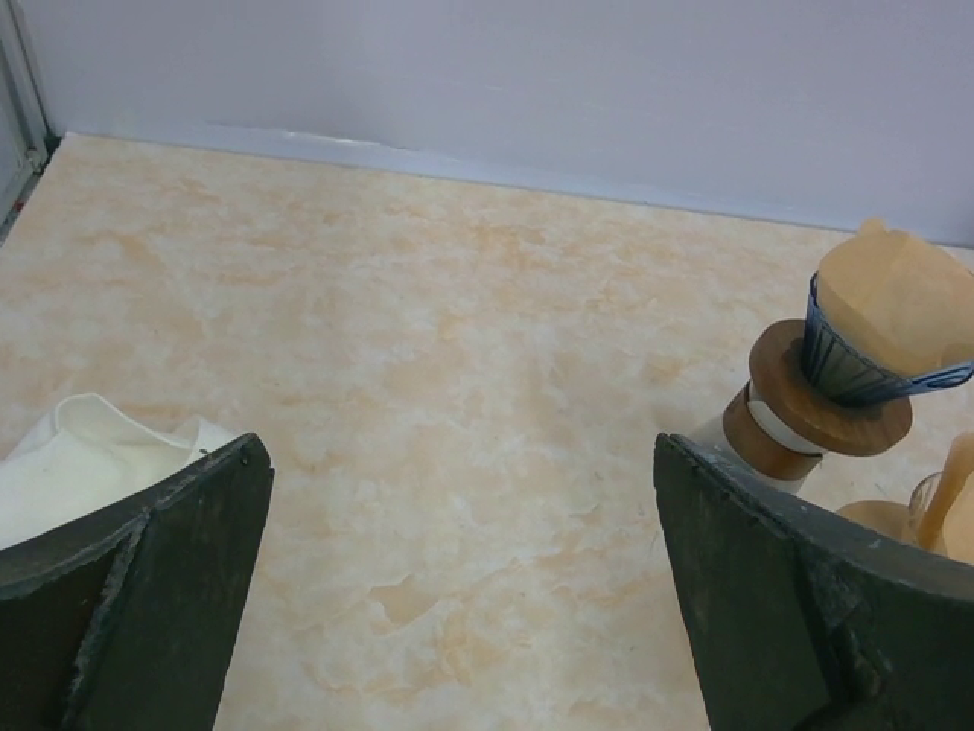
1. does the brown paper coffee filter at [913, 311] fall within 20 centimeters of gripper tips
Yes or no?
No.
